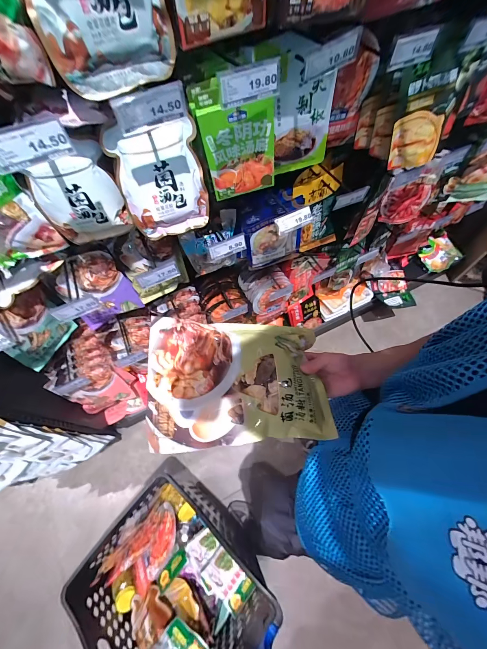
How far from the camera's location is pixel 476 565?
20.8 centimetres

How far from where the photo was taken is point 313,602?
1.147 metres

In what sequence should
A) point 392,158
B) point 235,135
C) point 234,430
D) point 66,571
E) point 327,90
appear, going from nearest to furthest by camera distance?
point 234,430 < point 235,135 < point 327,90 < point 392,158 < point 66,571

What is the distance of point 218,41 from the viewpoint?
460 mm

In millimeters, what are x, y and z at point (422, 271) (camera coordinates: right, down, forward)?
(1071, -319, 1645)

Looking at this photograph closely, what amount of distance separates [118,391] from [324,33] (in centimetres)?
116.7

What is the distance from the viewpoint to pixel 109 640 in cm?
71.7

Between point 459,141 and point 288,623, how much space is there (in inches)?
75.50

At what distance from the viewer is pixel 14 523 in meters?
1.248

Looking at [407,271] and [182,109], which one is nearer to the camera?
[182,109]

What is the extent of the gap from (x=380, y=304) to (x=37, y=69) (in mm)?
1600

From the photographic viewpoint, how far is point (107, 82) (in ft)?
1.311

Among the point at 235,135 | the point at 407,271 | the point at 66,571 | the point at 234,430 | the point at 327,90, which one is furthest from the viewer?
the point at 407,271

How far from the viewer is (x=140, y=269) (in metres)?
0.865

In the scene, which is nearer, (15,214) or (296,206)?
(15,214)

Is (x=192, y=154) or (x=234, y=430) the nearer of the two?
(x=234, y=430)

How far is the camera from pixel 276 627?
59.4 centimetres

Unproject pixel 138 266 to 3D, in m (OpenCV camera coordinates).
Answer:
(-0.327, -0.180, 0.858)

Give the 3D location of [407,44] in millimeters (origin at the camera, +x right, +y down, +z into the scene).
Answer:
(301, -513, 504)

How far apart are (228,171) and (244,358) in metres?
0.425

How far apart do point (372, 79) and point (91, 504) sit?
186.8 cm

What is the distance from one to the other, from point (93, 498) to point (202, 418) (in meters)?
1.263

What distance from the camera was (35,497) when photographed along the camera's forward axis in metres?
1.276
